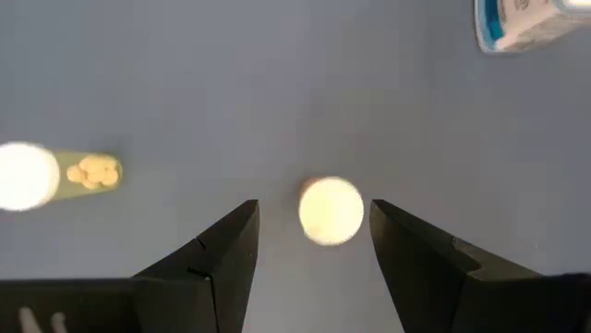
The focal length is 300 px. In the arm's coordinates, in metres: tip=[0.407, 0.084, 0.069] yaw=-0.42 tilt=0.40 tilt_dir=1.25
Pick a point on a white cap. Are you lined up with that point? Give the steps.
White cap: at (30, 166)
Where the gripper would land: (321, 212)
Error right in the picture ≈ -0.117 m
Error up in the picture ≈ 0.018 m
Picture right, in the arm's axes = (cos(yaw), sin(yaw)) = (cos(-0.42), sin(-0.42)) = (0.913, -0.408)
Picture up, in the arm's axes = (-sin(yaw), cos(yaw)) = (0.408, 0.913)
Move = error right · picture right + error up · picture up = -0.117 · (0.913, -0.408) + 0.018 · (0.408, 0.913) = (-0.099, 0.064) m
Goal = tip + move = (0.407, 0.084) + (-0.099, 0.064) = (0.308, 0.148) m
Distance to move = √((-0.099)² + 0.064²) = 0.118 m
Lined up (within 0.02 m)? 0.118 ≥ 0.02, so no
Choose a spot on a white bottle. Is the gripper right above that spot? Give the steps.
White bottle: at (520, 24)
Where the gripper would land: (321, 212)
Error right in the picture ≈ 0.103 m
Error up in the picture ≈ 0.091 m
Picture right, in the arm's axes = (cos(yaw), sin(yaw)) = (cos(-0.42), sin(-0.42)) = (0.913, -0.408)
Picture up, in the arm's axes = (-sin(yaw), cos(yaw)) = (0.408, 0.913)
Move = error right · picture right + error up · picture up = 0.103 · (0.913, -0.408) + 0.091 · (0.408, 0.913) = (0.131, 0.041) m
Goal = tip + move = (0.407, 0.084) + (0.131, 0.041) = (0.538, 0.125) m
Distance to move = √(0.131² + 0.041²) = 0.137 m
Lined up (within 0.02 m)? 0.137 ≥ 0.02, so no
